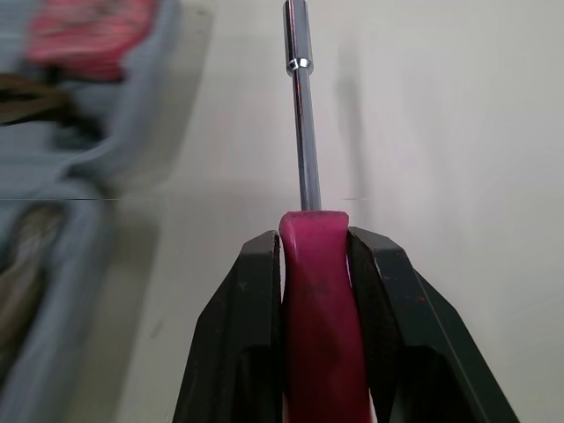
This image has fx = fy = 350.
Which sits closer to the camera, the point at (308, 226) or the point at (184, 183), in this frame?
the point at (308, 226)
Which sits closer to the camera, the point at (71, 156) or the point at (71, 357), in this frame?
the point at (71, 357)
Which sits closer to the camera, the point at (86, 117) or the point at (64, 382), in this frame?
the point at (64, 382)
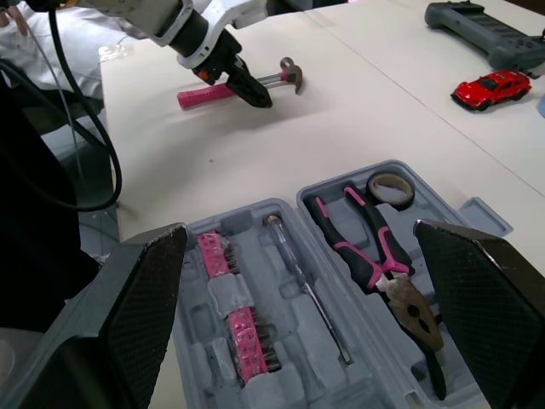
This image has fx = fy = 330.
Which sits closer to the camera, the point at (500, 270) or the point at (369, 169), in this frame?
the point at (500, 270)
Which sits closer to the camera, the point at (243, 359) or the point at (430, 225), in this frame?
the point at (430, 225)
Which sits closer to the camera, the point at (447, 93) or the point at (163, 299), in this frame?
the point at (163, 299)
